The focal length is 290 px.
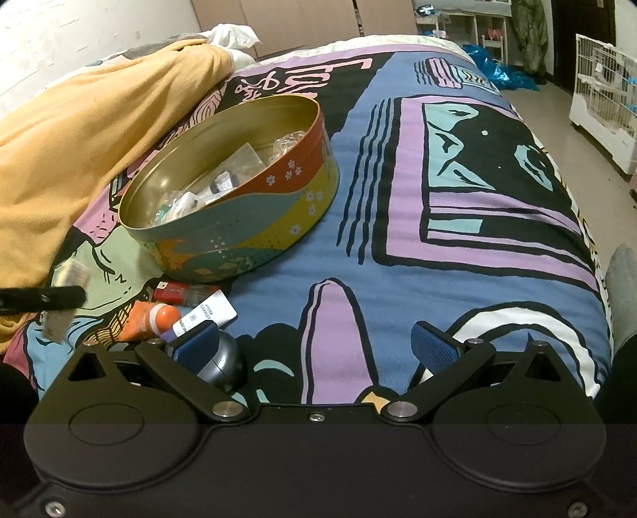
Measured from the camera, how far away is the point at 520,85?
1.709 metres

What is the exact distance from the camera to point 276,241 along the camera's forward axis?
274 millimetres

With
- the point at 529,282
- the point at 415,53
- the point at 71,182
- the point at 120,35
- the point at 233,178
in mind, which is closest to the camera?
the point at 529,282

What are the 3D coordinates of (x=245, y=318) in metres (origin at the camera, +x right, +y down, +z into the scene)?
(-0.060, 0.058, 0.241)

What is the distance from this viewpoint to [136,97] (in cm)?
53.5

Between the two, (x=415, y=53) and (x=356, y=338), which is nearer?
(x=356, y=338)

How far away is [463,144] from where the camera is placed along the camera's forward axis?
0.315m

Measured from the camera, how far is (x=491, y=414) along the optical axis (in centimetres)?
4.7

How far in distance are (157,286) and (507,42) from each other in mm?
2980

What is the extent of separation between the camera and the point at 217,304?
0.250m

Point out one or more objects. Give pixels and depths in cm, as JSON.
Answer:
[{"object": "orange tube", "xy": [149, 321], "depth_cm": 24.2}]

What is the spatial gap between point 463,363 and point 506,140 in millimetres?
358

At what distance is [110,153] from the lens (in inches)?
20.33

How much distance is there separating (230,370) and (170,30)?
2330mm

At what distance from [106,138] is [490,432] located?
0.729m

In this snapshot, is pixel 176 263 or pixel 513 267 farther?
pixel 176 263

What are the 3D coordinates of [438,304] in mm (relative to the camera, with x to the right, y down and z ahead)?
(88, 40, 201)

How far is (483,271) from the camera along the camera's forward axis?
0.682ft
